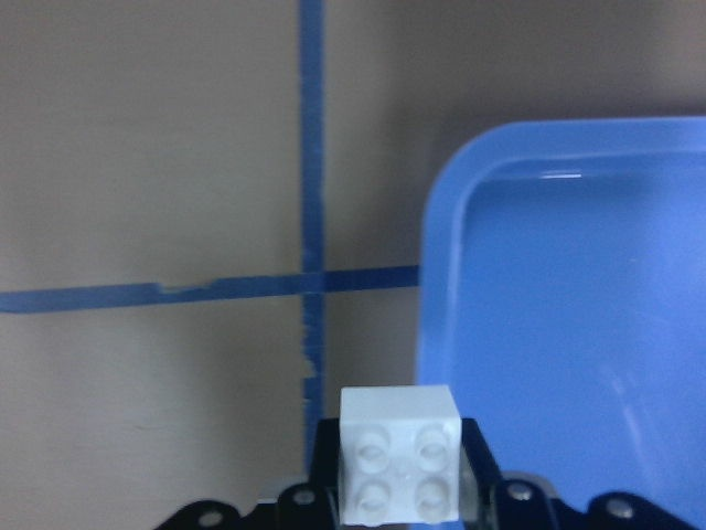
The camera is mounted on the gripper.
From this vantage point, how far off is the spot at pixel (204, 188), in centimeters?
about 21.0 centimeters
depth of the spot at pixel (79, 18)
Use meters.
about 0.188 meters
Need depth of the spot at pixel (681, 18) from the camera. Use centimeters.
about 21.6 centimeters
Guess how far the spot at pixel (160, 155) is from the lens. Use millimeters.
about 205 millimeters
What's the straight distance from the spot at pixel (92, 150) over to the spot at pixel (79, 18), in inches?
about 1.9 inches
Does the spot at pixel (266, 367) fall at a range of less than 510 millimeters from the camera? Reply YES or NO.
YES
